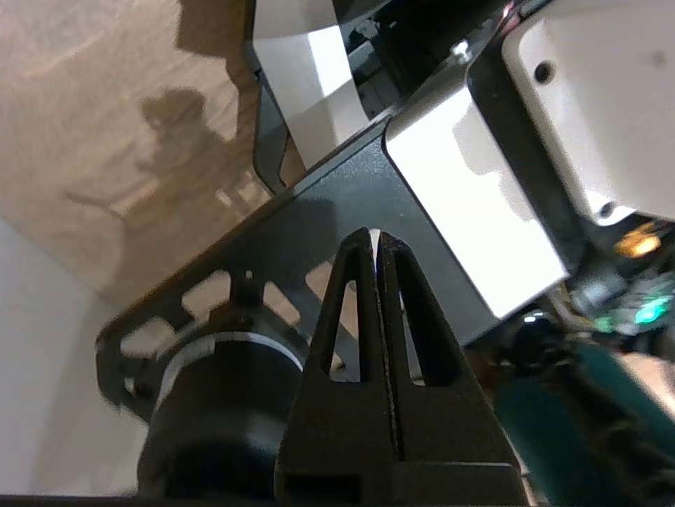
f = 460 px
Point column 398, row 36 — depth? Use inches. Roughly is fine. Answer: About 22 inches.
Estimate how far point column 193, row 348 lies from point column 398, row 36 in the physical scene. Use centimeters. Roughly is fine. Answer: About 47 centimeters.
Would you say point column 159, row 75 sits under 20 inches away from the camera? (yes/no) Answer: No.
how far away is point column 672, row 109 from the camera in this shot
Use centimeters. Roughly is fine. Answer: About 20 centimeters.
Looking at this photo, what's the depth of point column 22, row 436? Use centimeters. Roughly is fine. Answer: About 57 centimeters.
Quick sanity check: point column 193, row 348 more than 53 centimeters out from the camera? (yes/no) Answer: No.
